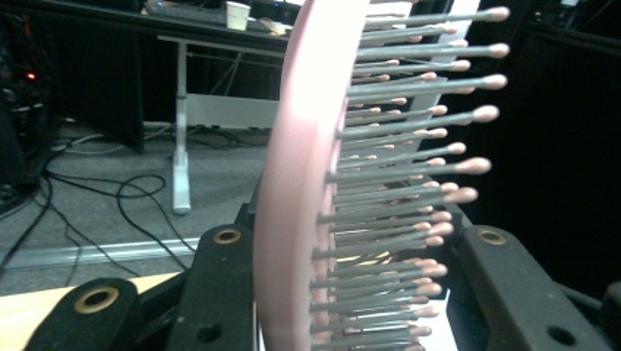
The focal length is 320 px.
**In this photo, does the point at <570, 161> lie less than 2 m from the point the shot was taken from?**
Yes.

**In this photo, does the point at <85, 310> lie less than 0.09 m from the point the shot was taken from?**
Yes.

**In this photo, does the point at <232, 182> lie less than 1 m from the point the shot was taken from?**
No.

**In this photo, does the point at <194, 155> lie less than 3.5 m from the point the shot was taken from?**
Yes.

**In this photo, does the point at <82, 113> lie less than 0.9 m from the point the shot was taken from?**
No.

